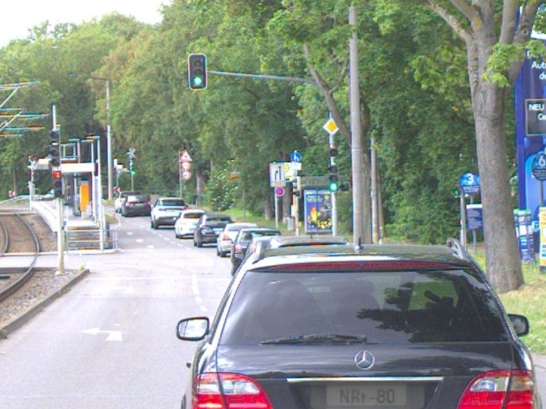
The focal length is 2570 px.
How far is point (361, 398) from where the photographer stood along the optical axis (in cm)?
1163

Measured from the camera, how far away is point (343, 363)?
11661 millimetres

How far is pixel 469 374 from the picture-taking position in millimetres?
11646

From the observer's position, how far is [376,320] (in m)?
11.6

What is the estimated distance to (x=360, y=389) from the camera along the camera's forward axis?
11.6 metres

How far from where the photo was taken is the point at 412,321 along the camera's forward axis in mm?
11732
